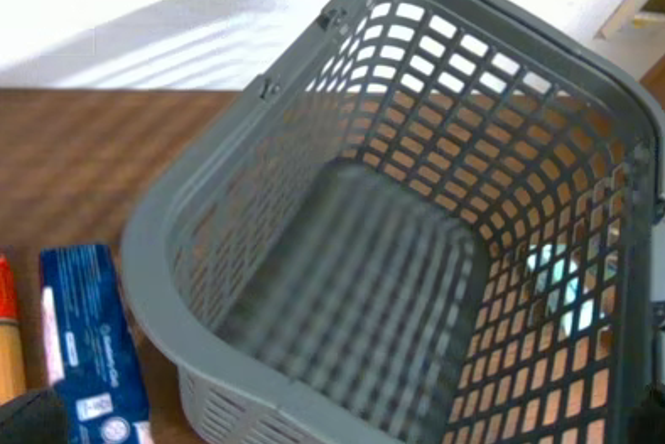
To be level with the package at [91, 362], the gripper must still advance 9.7in.
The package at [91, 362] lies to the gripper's left.
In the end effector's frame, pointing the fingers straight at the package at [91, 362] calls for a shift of 8.0in left and 7.7in down.
